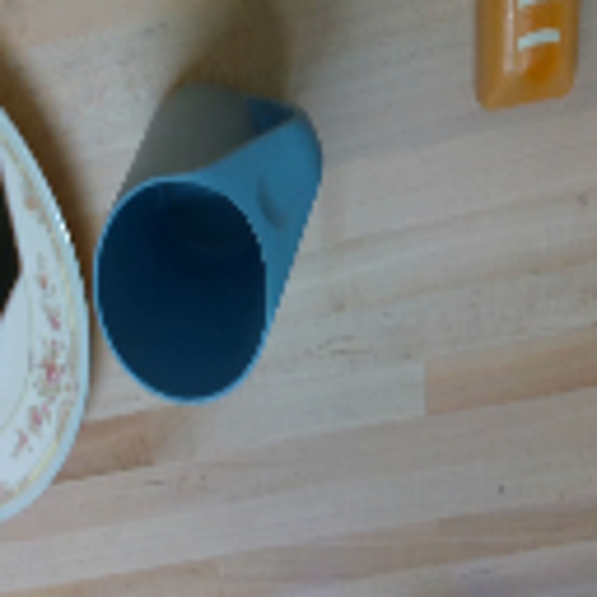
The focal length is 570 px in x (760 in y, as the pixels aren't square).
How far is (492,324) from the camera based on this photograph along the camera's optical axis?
1.217 feet

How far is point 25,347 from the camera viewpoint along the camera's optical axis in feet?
1.216

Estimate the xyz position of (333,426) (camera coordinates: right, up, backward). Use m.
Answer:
(0.024, -0.067, -0.399)

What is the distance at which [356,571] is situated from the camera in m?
0.446

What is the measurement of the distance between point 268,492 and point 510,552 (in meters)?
0.187

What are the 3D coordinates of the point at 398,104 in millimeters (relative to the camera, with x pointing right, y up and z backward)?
(55, 80, -321)

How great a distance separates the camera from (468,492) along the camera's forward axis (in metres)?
0.419

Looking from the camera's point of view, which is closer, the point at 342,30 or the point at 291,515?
the point at 342,30

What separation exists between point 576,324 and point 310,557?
22.7 cm

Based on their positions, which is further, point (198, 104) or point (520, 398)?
point (520, 398)

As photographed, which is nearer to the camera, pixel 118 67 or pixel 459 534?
pixel 118 67

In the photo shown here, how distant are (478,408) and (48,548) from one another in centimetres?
32.2

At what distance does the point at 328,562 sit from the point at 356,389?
119 millimetres

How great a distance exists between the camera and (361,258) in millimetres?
354

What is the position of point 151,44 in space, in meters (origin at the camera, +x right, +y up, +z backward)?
(-0.079, 0.101, -0.309)

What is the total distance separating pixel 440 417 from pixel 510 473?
0.065 metres

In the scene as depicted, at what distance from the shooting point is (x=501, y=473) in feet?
1.356

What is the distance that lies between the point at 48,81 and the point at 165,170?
14.7 centimetres

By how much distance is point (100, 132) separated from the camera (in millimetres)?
325

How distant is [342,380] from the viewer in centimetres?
38.6

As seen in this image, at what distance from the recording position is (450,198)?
13.40 inches
